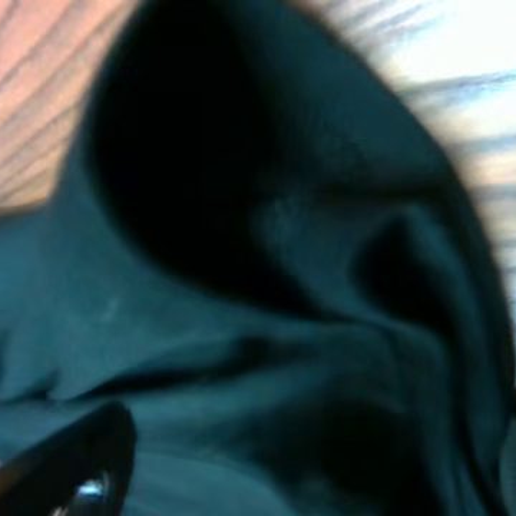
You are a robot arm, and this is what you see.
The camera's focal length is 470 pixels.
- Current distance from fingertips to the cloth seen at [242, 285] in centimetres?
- 3.4 cm.
